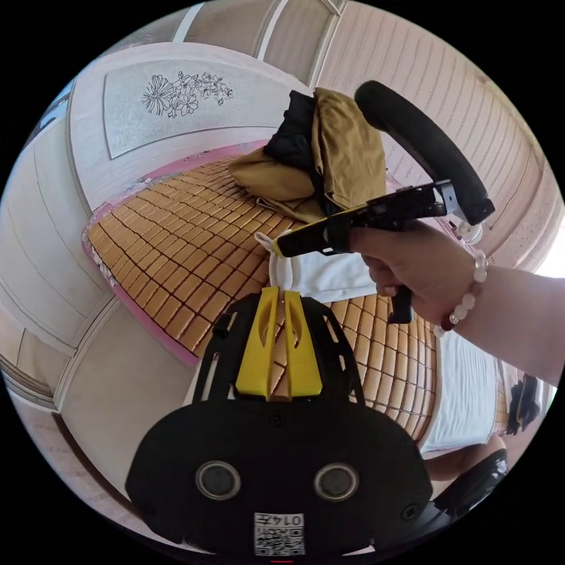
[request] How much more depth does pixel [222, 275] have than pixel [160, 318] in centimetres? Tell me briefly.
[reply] Approximately 5.2 centimeters.
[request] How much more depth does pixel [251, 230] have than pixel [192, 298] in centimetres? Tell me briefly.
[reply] Approximately 9.7 centimeters.
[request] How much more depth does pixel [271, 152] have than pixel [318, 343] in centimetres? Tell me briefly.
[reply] Approximately 17.7 centimeters.
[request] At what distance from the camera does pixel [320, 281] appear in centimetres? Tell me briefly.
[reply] About 25.8 centimeters.
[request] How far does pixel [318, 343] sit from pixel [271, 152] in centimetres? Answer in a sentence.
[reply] I'd say 34.2 centimeters.
